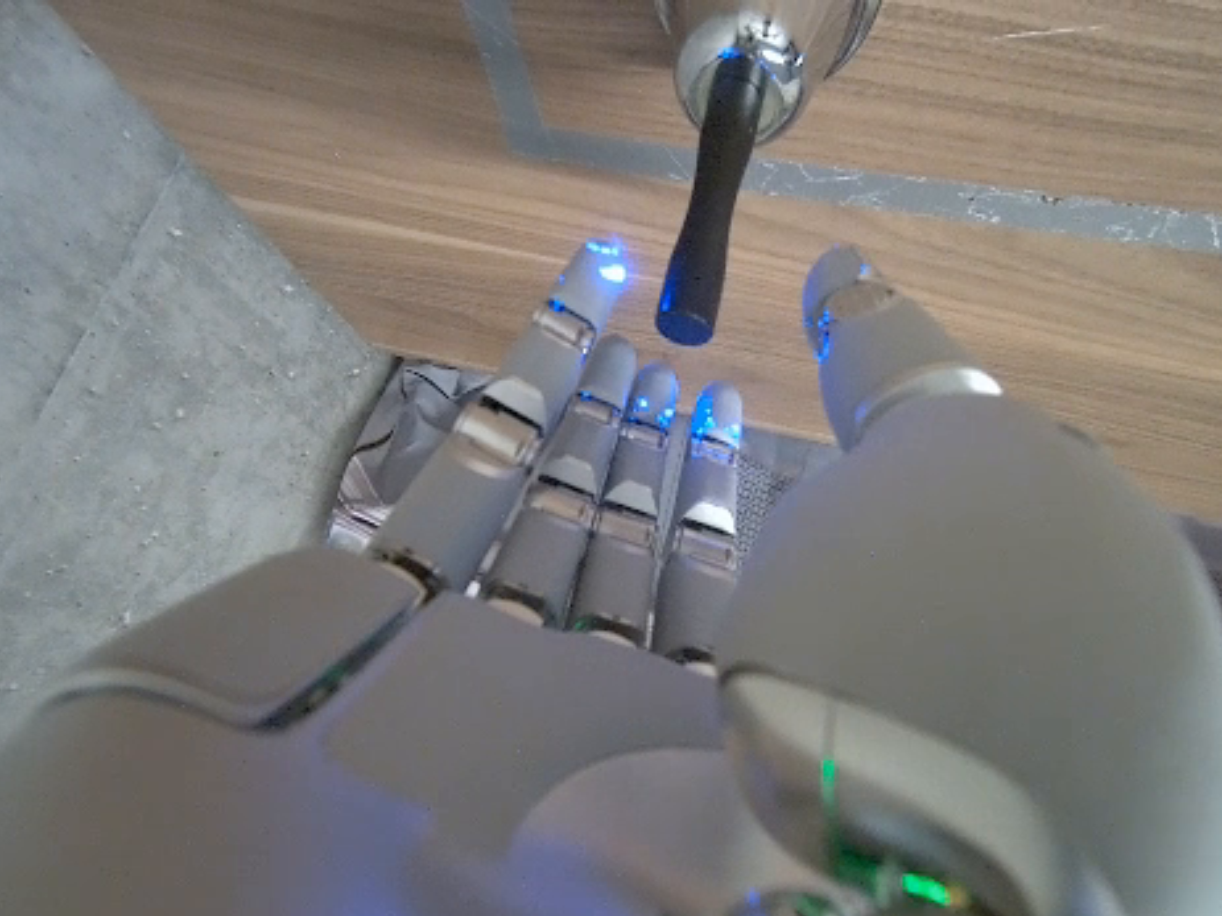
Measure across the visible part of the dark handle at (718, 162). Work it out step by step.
Actual size ≈ 8.0 cm
Edge pixels: (681, 344), (741, 57)
Apparent size = √((741 − 681)² + (344 − 57)²) = 293 px
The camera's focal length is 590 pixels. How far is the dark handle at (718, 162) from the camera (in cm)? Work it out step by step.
Depth = focal length × actual size / apparent size = 590 × 8.0 / 293 = 16.1 cm
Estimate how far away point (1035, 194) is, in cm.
23.9
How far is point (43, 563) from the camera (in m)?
0.319
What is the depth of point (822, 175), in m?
0.254
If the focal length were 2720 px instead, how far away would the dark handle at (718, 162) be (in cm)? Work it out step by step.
Depth = focal length × actual size / apparent size = 2720 × 8.0 / 293 = 74.3 cm
